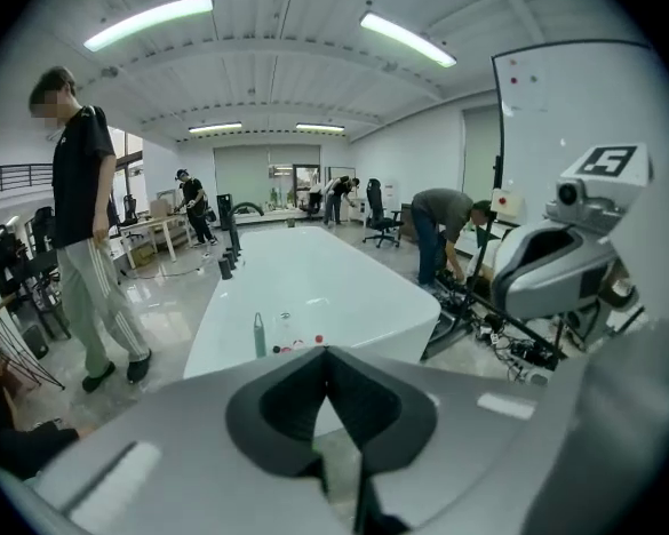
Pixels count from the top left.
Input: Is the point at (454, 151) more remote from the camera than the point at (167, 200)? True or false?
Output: False.
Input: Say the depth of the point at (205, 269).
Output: 6.5 feet.
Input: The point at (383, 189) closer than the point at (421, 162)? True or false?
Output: False.
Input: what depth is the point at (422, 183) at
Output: 10.3 feet.
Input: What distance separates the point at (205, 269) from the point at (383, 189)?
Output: 13.1 feet.
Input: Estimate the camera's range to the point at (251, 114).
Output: 8.2 feet.
